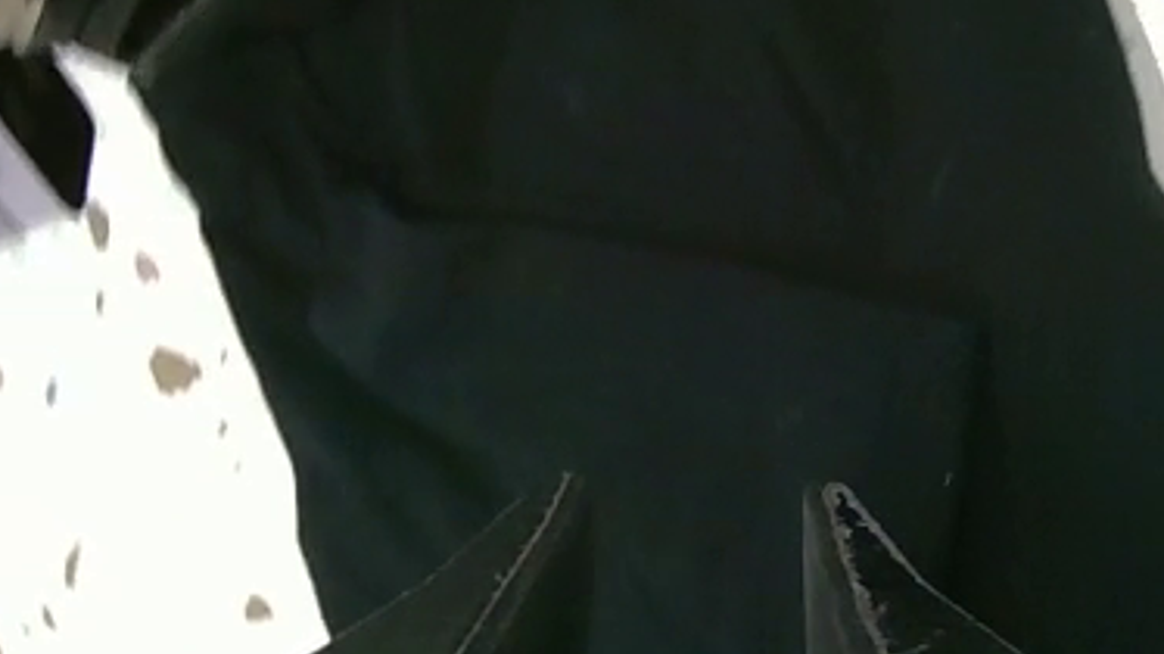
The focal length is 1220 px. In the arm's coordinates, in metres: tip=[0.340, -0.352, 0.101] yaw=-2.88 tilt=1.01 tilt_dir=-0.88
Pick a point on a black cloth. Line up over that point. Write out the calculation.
Black cloth: pixel (745, 144)
Going straight down, the gripper lands at: (957, 459)
Offset right in the image ≈ -0.044 m
Offset up in the image ≈ 0.059 m
Image right, in the arm's axes = (cos(yaw), sin(yaw)) = (cos(-2.88), sin(-2.88)) = (-0.966, -0.259)
Image up, in the arm's axes = (-sin(yaw), cos(yaw)) = (0.259, -0.966)
Move = offset right × image right + offset up × image up = -0.044 × (-0.966, -0.259) + 0.059 × (0.259, -0.966) = (0.058, -0.046) m
New position = tip + move = (0.340, -0.352) + (0.058, -0.046) = (0.398, -0.398) m
Length of the move = √(0.058² + (-0.046)²) = 0.074 m
Lined up already (within 0.02 m)? 0.074 ≥ 0.02, so no
